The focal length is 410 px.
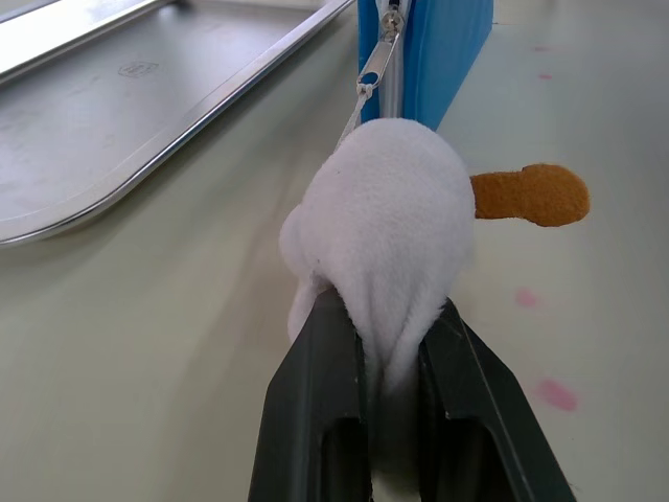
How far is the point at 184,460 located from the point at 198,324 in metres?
0.04

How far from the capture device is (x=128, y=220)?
156 mm

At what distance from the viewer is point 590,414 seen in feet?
0.33

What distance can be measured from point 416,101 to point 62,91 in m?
0.23

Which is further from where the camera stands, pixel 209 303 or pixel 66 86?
pixel 66 86

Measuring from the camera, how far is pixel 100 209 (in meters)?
0.13

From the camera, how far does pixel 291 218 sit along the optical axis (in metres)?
0.10

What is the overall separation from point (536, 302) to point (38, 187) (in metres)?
0.21

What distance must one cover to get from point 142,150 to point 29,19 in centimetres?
29.0

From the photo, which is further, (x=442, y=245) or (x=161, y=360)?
(x=161, y=360)

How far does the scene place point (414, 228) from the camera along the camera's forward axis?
7.0 cm

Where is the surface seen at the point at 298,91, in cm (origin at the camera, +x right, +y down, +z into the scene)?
(-2.0, -8.4, 21.7)

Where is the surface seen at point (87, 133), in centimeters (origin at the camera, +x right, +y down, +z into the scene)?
(-12.9, -6.0, 21.0)

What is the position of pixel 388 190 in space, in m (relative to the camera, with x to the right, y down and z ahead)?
(0.009, -0.011, 0.074)

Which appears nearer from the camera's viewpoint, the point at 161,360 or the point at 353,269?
the point at 353,269

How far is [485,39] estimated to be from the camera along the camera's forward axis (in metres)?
0.25

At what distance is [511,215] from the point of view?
94mm

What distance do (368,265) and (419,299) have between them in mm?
10

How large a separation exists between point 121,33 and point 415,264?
0.34 metres

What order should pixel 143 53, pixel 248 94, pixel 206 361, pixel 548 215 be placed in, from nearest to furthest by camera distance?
pixel 548 215 < pixel 206 361 < pixel 248 94 < pixel 143 53

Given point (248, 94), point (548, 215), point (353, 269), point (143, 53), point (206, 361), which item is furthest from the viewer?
point (143, 53)

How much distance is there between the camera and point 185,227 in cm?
15.2

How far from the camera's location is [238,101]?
8.42 inches
